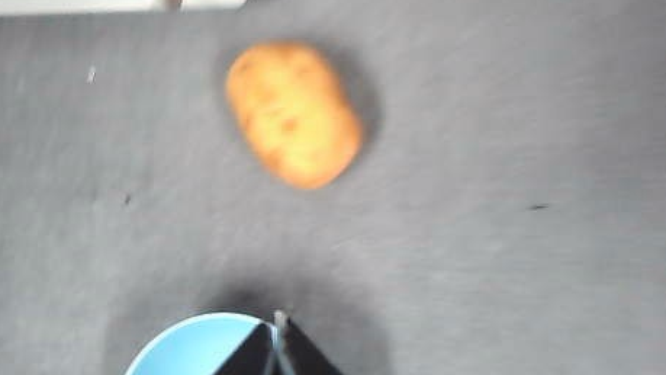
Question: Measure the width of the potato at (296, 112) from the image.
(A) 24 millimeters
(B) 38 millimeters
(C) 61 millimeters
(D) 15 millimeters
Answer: (C) 61 millimeters

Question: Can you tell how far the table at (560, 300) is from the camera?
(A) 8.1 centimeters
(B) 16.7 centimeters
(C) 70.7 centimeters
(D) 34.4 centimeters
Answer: (D) 34.4 centimeters

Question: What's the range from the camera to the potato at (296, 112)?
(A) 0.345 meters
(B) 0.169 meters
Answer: (A) 0.345 meters

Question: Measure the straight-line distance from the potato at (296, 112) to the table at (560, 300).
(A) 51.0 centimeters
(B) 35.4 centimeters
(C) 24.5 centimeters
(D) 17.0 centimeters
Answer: (D) 17.0 centimeters

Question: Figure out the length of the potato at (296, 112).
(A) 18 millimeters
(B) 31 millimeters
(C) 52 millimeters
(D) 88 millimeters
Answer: (D) 88 millimeters

